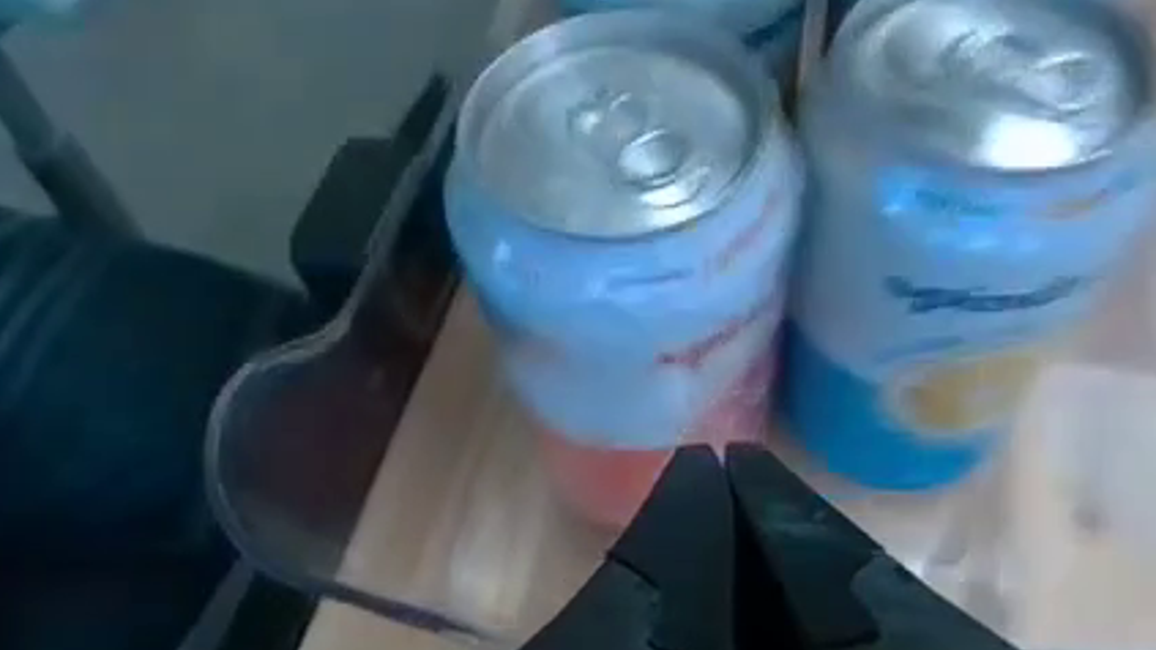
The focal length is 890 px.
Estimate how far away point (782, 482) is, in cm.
9.4
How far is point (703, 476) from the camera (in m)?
0.095
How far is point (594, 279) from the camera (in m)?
0.150
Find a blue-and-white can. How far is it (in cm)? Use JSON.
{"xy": [987, 151], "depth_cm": 14.7}
